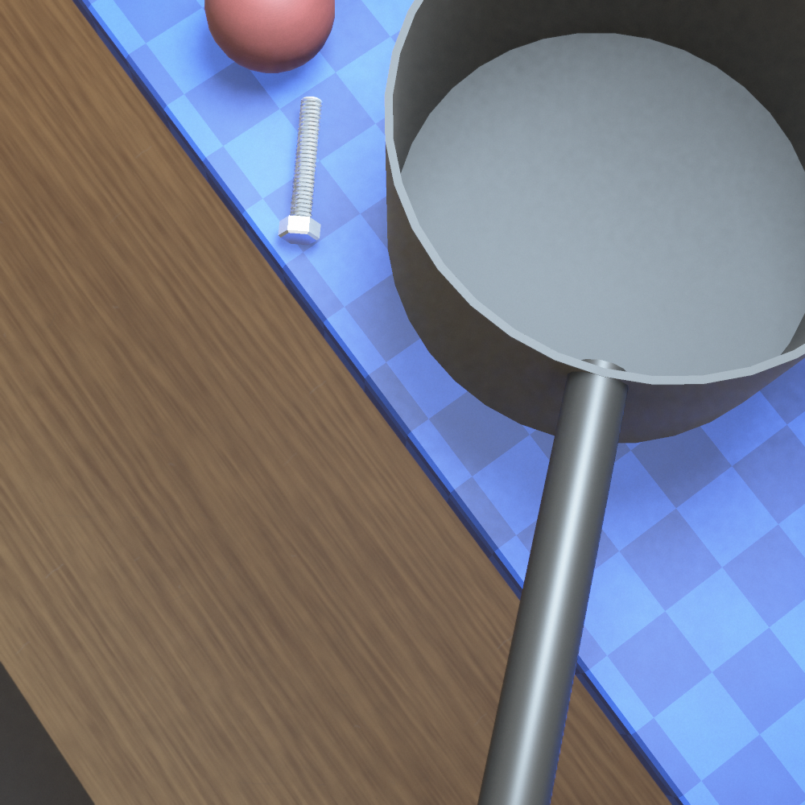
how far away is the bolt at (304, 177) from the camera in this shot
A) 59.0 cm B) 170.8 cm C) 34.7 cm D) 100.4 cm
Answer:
A)
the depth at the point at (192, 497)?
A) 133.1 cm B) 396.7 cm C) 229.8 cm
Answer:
A)
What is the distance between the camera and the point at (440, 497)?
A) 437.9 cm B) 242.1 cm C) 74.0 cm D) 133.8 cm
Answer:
D)
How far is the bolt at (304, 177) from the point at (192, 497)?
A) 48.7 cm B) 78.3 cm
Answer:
B)
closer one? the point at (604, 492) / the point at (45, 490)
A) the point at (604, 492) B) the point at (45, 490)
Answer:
A)
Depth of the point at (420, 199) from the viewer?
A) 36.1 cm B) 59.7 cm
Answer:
B)
